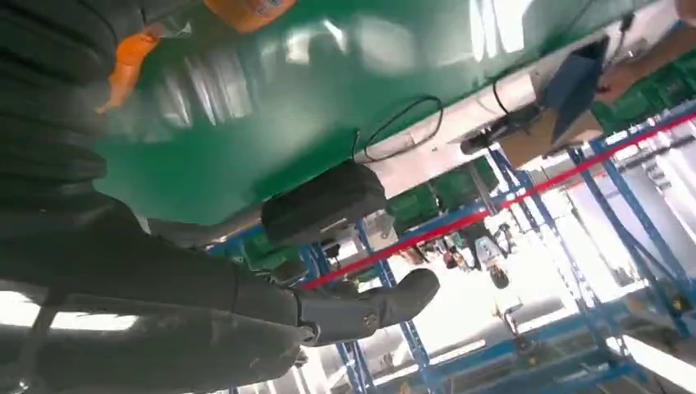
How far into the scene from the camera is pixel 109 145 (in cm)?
40.3

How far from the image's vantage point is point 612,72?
878 mm

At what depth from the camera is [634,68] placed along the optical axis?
34.02 inches

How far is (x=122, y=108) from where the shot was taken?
363 millimetres

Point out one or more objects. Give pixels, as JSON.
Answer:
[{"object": "orange bottle", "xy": [247, 11]}]
